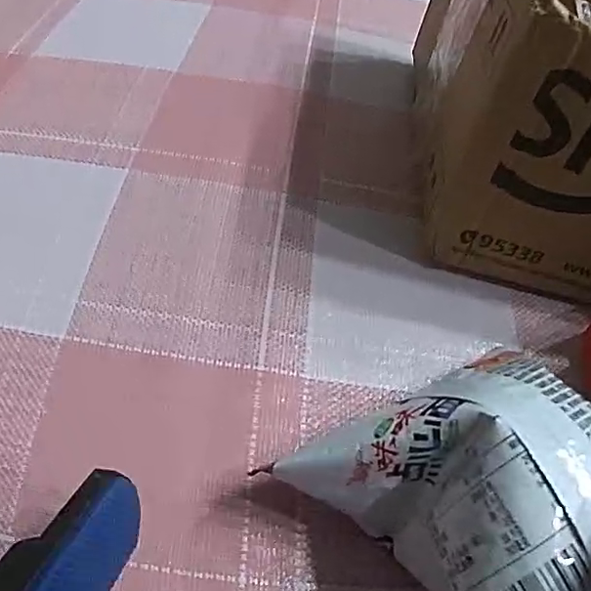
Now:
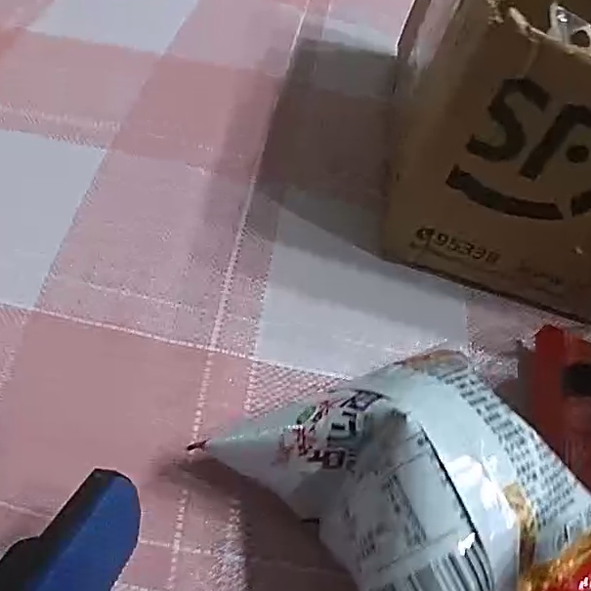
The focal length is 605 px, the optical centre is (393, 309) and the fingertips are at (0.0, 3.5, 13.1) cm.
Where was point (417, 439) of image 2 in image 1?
[509, 442]
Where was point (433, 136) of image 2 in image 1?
[475, 134]
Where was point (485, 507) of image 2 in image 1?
[583, 507]
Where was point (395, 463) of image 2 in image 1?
[487, 469]
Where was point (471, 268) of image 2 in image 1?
[515, 269]
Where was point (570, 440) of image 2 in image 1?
out of view
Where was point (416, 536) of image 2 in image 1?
[517, 543]
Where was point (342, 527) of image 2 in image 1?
[427, 543]
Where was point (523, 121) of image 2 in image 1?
[567, 113]
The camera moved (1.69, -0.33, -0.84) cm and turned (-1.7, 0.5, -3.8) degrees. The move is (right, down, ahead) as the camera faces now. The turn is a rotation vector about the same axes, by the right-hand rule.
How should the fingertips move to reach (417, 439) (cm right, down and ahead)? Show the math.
Match in image 1: (509, 442)
Lens distortion: small
Corrected for the turn = (509, 442) rotated by (1.7, -0.5, 3.8) degrees = (494, 430)
Parallax in x = 494 − 417 = 77 px
Pixels from centre = 494 − 393 = 101 px
Depth = (focal length × move right − pixels from centre × move ahead) ÷ parallax = (605 × 1.69 − 101 × (-0.84)) ÷ 77 = (1022.45 − (-84.84)) ÷ 77 = 1107.29 ÷ 77 = 14.4 cm
Right of the camera = (x − centre x) × depth ÷ focal length = (417 − 393) × 14.4 ÷ 605 = 0.6 cm
Down from the camera = (y − centre y) × depth ÷ focal length = (439 − 309) × 14.4 ÷ 605 = 3.1 cm
From the fingertips = (right, down, depth) − fingertips = (0.6, 3.1, 14.4) − (0.0, 3.5, 13.1) = (0.6, -0.4, 1.3) cm
If I closed now, would that point be between the fingertips? maybe
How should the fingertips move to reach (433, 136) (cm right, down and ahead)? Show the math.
Match in image 1: (475, 134)
Lens distortion: small
Corrected for the turn = (475, 134) rotated by (1.7, -0.5, 3.8) degrees = (482, 120)
Parallax in x = 482 − 433 = 49 px
Pixels from centre = 482 − 393 = 89 px
Depth = (focal length × move right − pixels from centre × move ahead) ÷ parallax = (605 × 1.69 − 89 × (-0.84)) ÷ 49 = (1022.45 − (-74.76)) ÷ 49 = 1097.21 ÷ 49 = 22.4 cm
Right of the camera ≈ 1.5 cm
Down from the camera ≈ -6.6 cm
From the fingertips = (right, down, depth) − fingertips = (1.5, -6.6, 22.4) − (0.0, 3.5, 13.1) = (1.5, -10.1, 9.3) cm
If I closed now, would that point be between the fingertips? no
